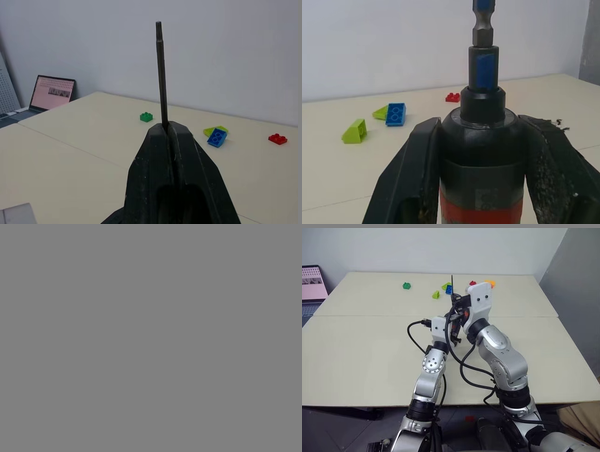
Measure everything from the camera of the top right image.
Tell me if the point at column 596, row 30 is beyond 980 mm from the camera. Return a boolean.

False

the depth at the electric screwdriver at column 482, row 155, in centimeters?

8.0 cm from the camera.

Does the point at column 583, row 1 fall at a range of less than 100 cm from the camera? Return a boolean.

True

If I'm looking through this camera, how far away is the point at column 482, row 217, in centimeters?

I'd estimate 8.6 cm.

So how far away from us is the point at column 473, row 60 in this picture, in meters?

The camera is 0.081 m from the point at column 473, row 60.

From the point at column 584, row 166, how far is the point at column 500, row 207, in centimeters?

approx 3.5 cm

